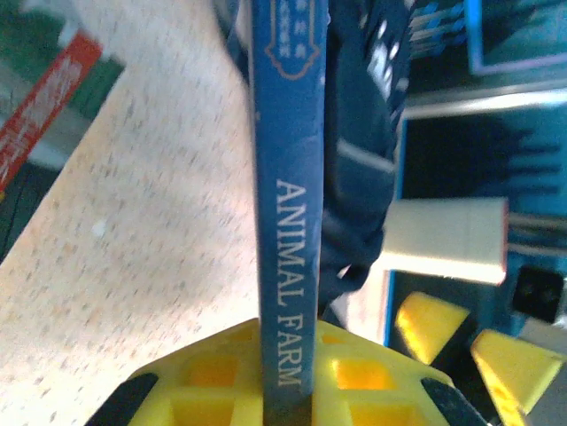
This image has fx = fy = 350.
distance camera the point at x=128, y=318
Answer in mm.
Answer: 203 millimeters
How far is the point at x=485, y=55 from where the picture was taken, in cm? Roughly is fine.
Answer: 66 centimeters
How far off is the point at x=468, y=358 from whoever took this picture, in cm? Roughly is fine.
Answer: 28 centimeters
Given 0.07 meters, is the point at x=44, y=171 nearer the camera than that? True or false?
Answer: false
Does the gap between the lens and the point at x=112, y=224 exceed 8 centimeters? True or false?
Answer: true
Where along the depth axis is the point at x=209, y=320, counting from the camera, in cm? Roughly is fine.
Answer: 26 centimeters
